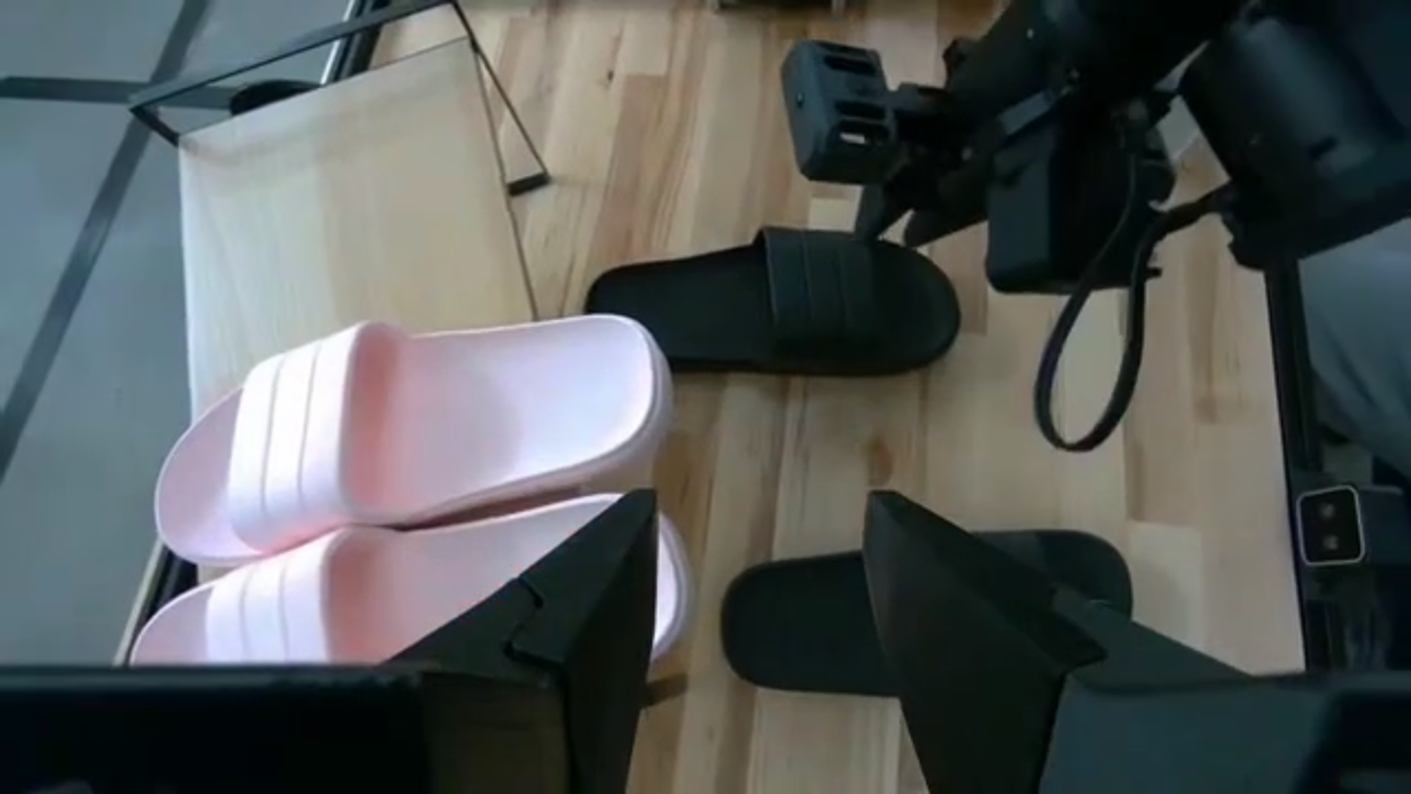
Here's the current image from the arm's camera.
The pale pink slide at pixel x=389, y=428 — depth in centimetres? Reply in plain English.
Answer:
It's roughly 34.2 centimeters from the lens.
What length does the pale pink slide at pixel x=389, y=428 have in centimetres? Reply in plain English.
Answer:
Approximately 25.3 centimeters.
